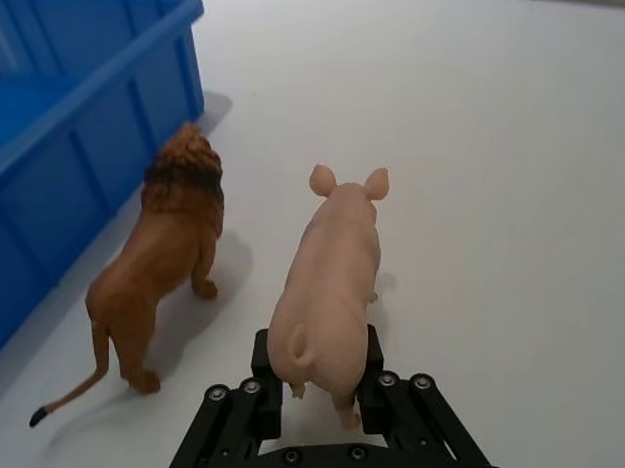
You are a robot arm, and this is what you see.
(1) Distance of the point at (89, 154) from the lens?
Solution: 0.225 m.
(2) The point at (39, 376) and the point at (315, 158): how much farther off is the second one?
Solution: 0.092 m.
(3) So how far away from us is the point at (618, 397) in this picture?
Solution: 0.193 m.
(4) Please give distance of the point at (39, 376) from the point at (89, 154).
Solution: 0.099 m.
(5) Please tell me the depth of the point at (575, 41) as seen from the camera.
Solution: 0.369 m.
(6) Of the point at (188, 188) and the point at (244, 402), which has the smaller depth?
Solution: The point at (244, 402).
